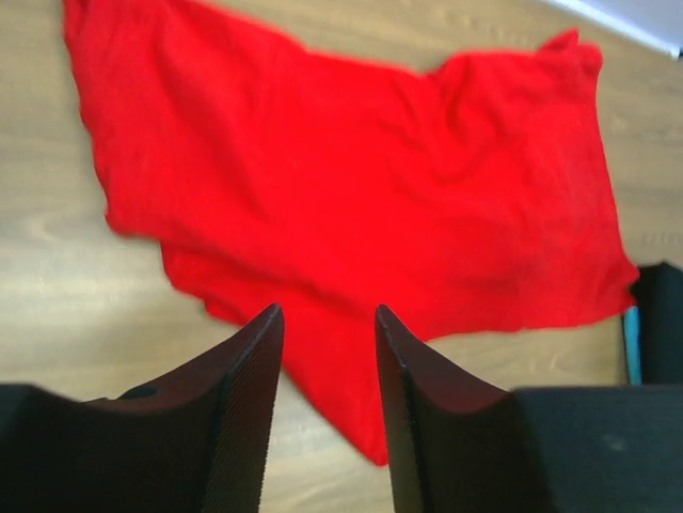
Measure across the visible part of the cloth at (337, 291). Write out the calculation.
Real span ≈ 31.6 cm
Endpoints: (327, 418), (357, 61)
Span in the image = √((357 - 327)² + (418 - 61)²) = 358 px
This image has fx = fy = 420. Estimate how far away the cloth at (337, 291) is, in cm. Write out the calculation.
Depth = focal length × real span / span in the image = 420 × 31.6 / 358 = 37.1 cm
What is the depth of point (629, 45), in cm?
60.1
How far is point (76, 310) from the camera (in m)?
0.272
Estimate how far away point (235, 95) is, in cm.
32.7
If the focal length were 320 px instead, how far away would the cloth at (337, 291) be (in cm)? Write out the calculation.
Depth = focal length × real span / span in the image = 320 × 31.6 / 358 = 28.2 cm
